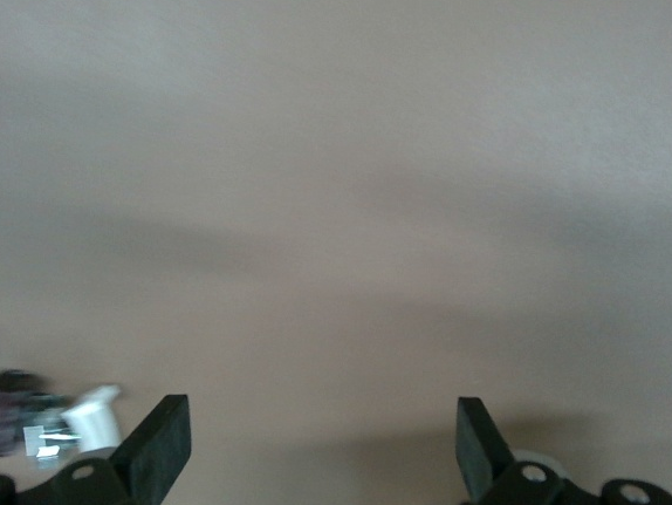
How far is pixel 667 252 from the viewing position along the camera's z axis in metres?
0.331

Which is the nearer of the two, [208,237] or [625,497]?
[625,497]

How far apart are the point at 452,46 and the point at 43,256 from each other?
0.326 m

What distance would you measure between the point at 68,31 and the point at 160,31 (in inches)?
2.35

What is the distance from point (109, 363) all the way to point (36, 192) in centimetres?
13.9

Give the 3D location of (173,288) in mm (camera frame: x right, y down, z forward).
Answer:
(-121, 27, 344)

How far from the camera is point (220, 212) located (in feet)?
1.076

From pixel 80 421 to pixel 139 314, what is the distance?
0.093 m

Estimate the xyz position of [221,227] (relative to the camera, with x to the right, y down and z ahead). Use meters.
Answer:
(-0.082, -0.018, 0.331)

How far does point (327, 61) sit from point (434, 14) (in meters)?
0.076

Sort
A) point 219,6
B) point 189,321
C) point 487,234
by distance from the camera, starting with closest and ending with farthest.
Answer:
point 219,6 < point 487,234 < point 189,321

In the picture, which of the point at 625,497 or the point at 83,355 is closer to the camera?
the point at 625,497

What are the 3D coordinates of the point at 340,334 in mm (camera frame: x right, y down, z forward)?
(3, 64, 353)

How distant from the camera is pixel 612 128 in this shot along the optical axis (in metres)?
0.307

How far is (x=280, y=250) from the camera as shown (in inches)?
13.19

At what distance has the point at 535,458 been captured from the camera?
383 millimetres

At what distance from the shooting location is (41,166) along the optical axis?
1.054 ft

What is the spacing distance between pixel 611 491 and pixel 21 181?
14.80 inches

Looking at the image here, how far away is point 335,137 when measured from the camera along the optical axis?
31.3 centimetres

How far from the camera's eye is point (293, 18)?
293mm

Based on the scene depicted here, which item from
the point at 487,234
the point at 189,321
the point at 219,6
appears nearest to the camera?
the point at 219,6

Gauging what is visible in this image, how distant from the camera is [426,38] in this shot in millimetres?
294

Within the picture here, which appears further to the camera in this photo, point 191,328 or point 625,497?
point 191,328
